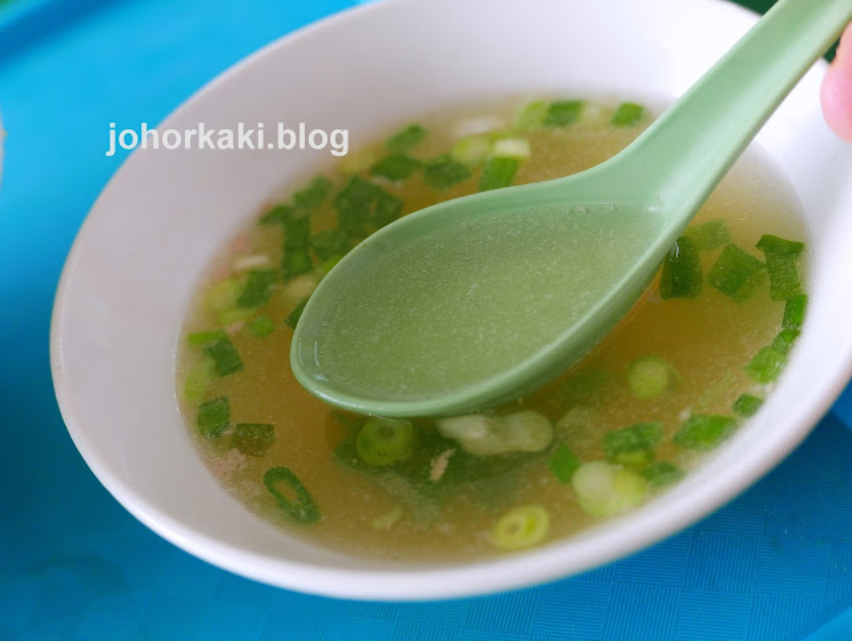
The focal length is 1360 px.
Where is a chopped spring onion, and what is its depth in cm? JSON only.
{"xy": [498, 432], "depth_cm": 22.5}
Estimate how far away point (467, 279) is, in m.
0.238
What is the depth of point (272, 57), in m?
0.274
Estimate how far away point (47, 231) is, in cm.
30.3
